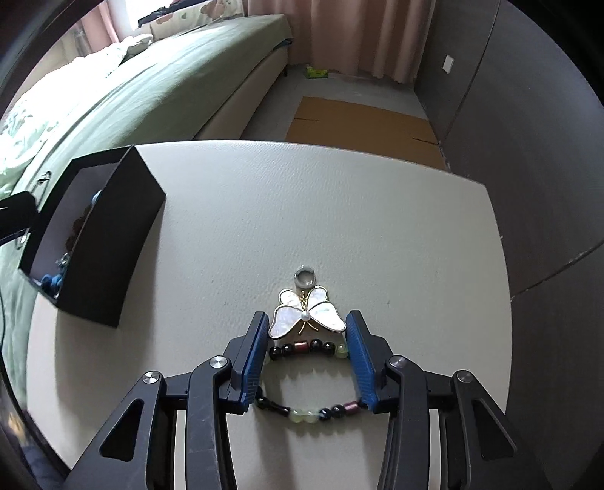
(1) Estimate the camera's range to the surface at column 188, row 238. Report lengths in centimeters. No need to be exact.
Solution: 15
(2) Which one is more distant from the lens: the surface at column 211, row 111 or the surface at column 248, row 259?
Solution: surface at column 211, row 111
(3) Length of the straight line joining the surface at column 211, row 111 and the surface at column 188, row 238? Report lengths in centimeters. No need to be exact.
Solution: 50
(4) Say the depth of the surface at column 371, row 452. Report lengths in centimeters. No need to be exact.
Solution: 9
